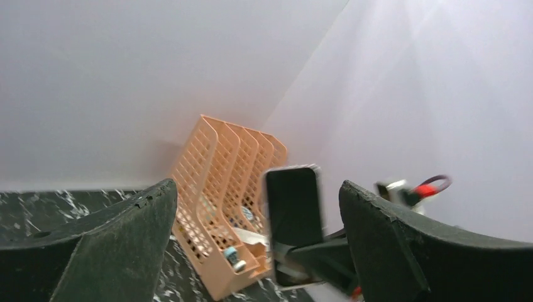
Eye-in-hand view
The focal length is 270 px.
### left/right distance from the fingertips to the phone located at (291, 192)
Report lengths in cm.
3.9 centimetres to the right

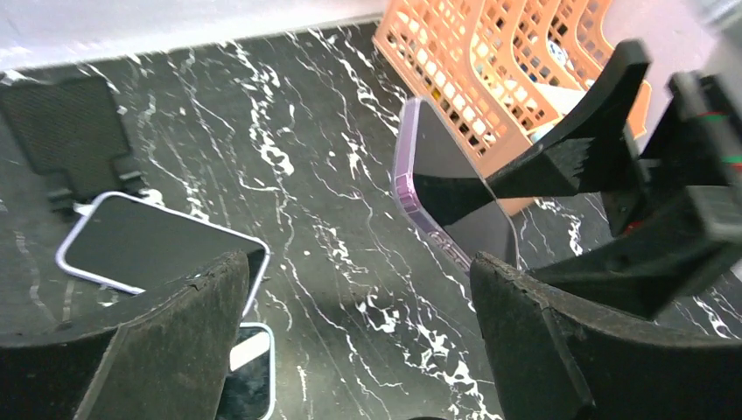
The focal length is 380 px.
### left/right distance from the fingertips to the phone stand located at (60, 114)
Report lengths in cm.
22.0 centimetres to the left

